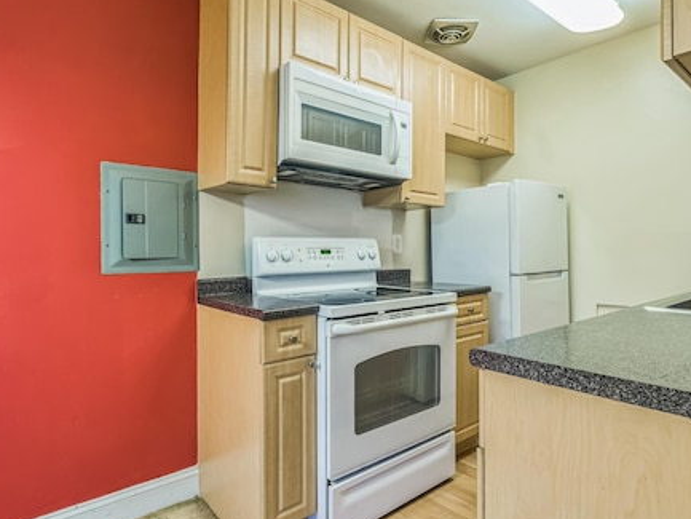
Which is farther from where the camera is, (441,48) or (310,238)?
(441,48)

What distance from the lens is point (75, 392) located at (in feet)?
5.90

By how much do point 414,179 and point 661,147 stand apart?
1.45m

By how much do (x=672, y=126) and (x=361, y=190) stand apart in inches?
71.0

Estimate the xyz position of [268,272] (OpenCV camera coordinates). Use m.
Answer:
(-0.35, 0.06, 2.10)

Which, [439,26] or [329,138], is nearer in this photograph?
[329,138]

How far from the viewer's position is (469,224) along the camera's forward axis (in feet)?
8.94

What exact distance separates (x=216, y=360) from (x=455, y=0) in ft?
7.05

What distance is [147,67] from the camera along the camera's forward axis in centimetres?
198

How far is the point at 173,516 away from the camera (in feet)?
6.33

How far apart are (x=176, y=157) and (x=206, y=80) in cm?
37

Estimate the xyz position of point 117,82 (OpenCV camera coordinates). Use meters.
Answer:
(-0.94, -0.73, 1.90)

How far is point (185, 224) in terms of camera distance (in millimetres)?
2033

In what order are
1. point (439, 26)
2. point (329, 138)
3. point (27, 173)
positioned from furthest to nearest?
1. point (439, 26)
2. point (329, 138)
3. point (27, 173)

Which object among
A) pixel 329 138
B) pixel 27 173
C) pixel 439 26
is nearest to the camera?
pixel 27 173

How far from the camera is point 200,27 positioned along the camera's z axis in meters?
2.11

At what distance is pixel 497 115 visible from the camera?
10.0 feet

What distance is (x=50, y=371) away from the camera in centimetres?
175

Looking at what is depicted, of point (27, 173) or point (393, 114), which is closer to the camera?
point (27, 173)

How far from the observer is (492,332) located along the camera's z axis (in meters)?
2.59

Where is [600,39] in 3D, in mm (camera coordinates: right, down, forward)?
(1579, -1356, 2701)

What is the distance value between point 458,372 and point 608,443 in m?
1.70

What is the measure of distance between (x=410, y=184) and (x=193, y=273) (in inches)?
49.3
